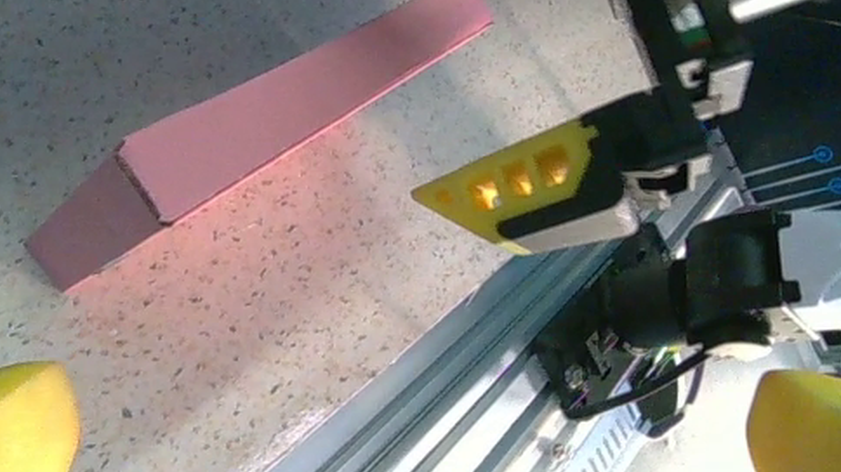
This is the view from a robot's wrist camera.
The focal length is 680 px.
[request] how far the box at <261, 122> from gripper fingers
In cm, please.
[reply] 15.2
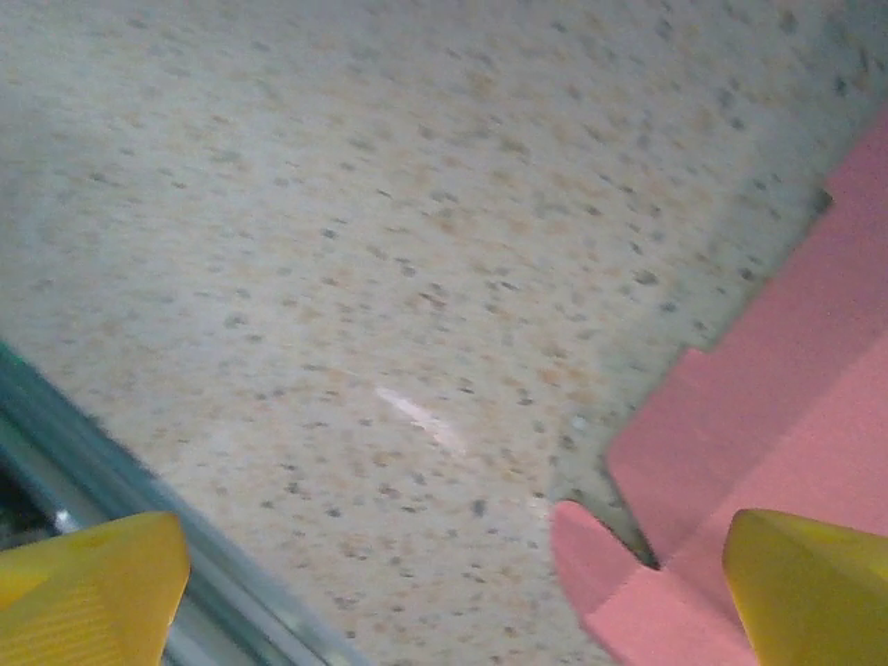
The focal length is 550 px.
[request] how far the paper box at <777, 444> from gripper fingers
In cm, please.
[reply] 7.4
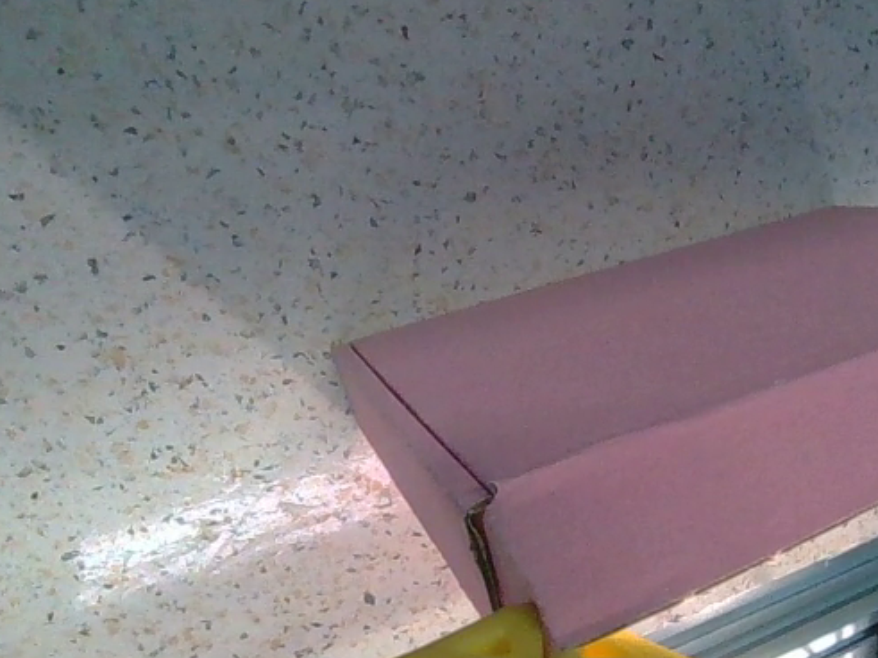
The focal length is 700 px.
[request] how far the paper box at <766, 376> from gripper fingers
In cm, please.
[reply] 6.0
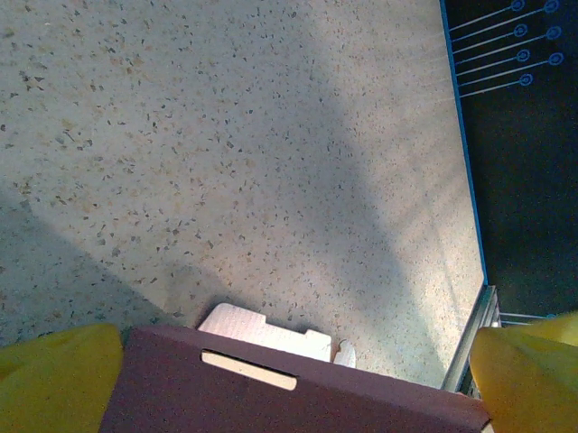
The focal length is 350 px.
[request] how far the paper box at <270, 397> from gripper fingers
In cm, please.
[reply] 1.8
